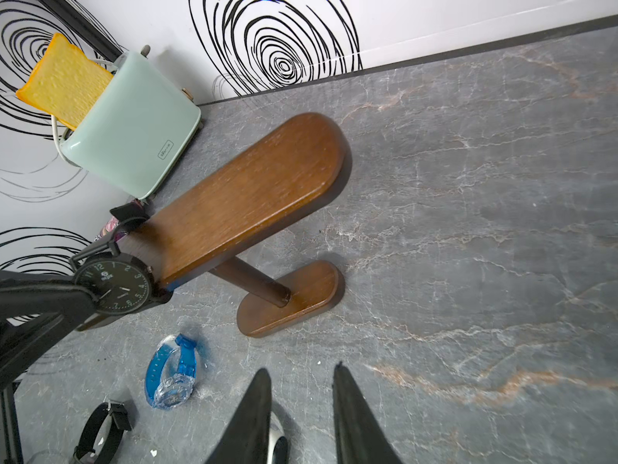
For the spot at pixel (269, 125) and the spot at pixel (315, 247), how much farther from the camera is the first? Answer in a sentence. The extra depth of the spot at pixel (269, 125) over the spot at pixel (315, 247) is 5.8 in.
Report the depth value at the spot at pixel (459, 408). Answer in a sentence. The spot at pixel (459, 408) appears at a camera distance of 7.2 in.
If I drew a straight line from the spot at pixel (459, 408) to the spot at pixel (603, 342), how long would it be? Answer in a sentence. The distance from the spot at pixel (459, 408) to the spot at pixel (603, 342) is 3.7 in.
